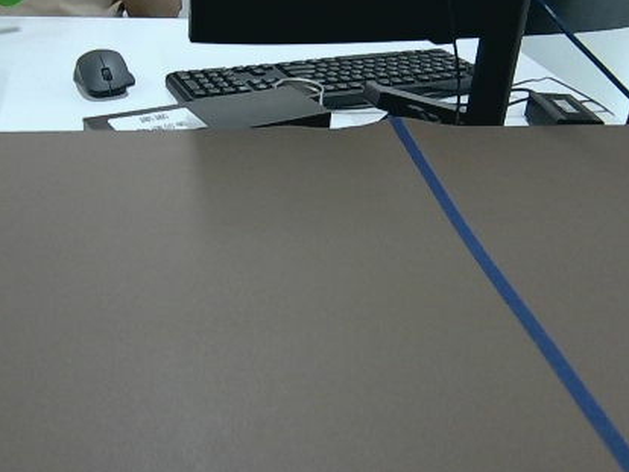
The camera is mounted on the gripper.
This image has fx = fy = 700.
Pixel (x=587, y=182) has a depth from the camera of 53 cm.
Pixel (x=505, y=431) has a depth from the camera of 31 cm.
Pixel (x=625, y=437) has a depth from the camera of 32 cm.
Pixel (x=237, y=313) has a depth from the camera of 36 cm.
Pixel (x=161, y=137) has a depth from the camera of 53 cm.
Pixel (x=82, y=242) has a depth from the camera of 41 cm.
